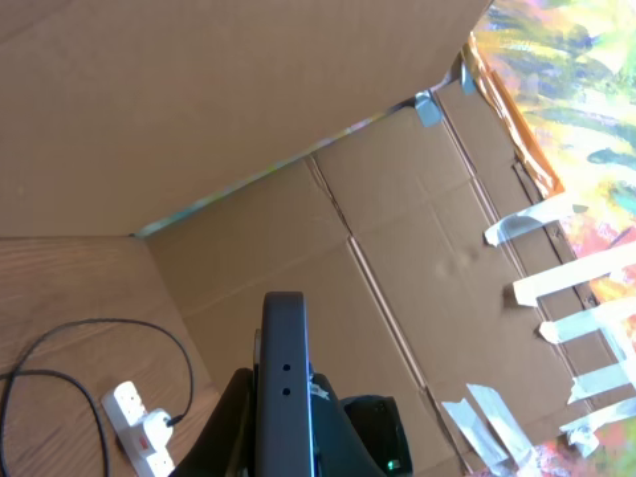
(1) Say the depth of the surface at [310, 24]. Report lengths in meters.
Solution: 0.444 m
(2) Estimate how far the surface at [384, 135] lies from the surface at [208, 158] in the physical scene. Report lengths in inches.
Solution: 18.0 in
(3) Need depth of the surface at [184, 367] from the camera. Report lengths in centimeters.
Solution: 89.9 cm
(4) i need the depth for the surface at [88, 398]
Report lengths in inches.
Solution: 22.5 in
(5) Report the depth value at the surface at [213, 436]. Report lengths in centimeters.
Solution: 6.3 cm
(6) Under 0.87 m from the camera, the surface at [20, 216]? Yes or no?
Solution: yes
